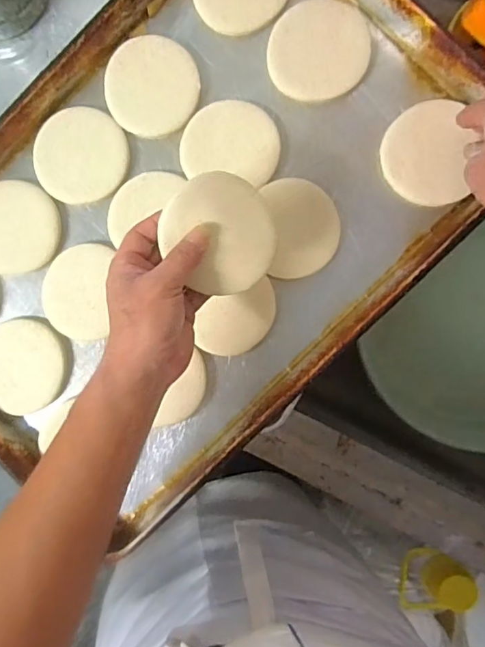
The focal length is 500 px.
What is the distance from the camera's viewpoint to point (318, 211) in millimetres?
523

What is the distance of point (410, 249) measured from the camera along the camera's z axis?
54.2cm

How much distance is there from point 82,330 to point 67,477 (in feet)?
0.718

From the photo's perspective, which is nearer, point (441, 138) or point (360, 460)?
point (441, 138)

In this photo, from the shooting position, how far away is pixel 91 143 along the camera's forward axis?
20.16 inches

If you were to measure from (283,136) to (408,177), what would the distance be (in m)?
0.134

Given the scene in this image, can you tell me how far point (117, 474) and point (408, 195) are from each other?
39.1 cm

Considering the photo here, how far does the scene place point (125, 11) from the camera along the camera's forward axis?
49.3 centimetres

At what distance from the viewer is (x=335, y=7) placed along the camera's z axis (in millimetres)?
513

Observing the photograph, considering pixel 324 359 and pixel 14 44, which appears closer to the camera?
pixel 324 359

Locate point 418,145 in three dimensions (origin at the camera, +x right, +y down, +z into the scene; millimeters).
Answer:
(174, -180, 521)

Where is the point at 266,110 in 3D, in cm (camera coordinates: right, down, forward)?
(2.3, -22.5, 52.5)

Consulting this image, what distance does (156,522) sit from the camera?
516 mm

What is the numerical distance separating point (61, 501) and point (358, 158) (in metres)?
0.428

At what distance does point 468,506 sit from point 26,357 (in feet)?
1.753

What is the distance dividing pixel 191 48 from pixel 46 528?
0.481 metres

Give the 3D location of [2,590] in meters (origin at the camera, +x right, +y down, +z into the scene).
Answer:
(-0.155, 0.172, 0.315)

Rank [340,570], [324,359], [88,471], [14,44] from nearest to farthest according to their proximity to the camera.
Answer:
[88,471]
[324,359]
[14,44]
[340,570]

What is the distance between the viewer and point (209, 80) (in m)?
0.525

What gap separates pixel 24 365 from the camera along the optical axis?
51.7 centimetres

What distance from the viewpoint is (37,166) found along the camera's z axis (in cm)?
51.1

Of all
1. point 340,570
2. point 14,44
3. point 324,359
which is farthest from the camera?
point 340,570
